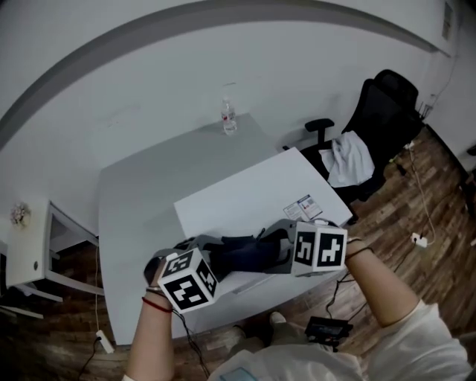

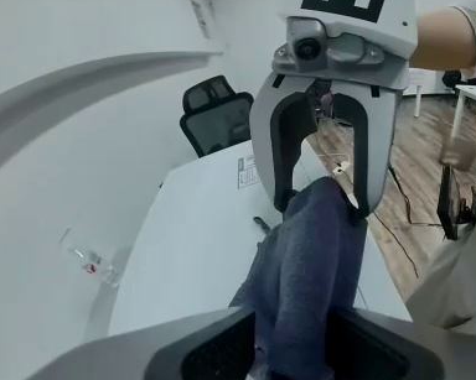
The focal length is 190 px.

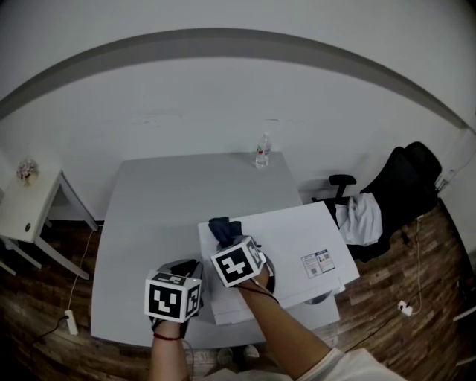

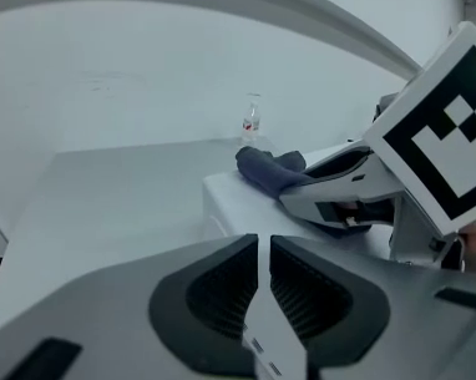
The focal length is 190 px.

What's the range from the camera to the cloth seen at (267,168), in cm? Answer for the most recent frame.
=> Roughly 18.8 centimeters.
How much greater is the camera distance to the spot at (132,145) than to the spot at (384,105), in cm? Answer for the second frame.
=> I'd say 97.7 centimeters.
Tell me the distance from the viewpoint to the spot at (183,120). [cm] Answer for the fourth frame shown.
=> It's roughly 77.4 centimeters from the lens.
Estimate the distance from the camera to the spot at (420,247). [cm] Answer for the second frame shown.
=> I'd say 80.9 centimeters.
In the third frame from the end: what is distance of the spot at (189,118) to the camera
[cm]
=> Roughly 127.8 centimeters.
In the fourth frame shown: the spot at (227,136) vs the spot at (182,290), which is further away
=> The spot at (227,136) is more distant.
